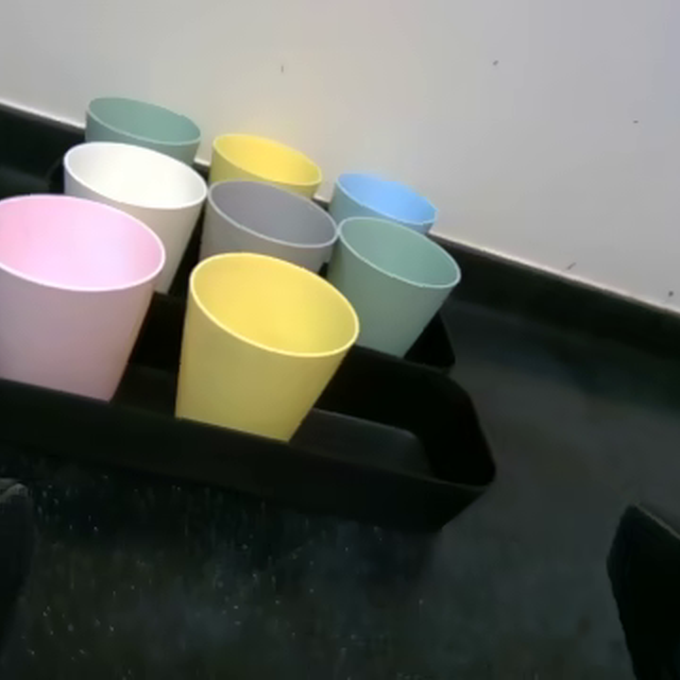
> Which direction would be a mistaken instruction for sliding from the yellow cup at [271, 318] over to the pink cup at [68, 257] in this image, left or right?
right
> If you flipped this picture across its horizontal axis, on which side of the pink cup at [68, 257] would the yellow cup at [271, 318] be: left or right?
right
